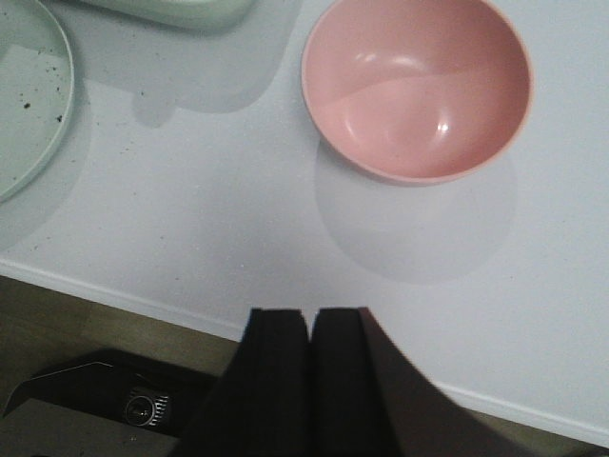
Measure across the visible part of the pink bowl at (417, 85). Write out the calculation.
True span ≈ 13.6 cm
Edges: (304, 91), (530, 91)
Span in pixels = 530 - 304 = 226 px
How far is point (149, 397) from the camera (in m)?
1.00
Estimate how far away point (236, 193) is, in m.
0.31
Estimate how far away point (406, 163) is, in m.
0.31
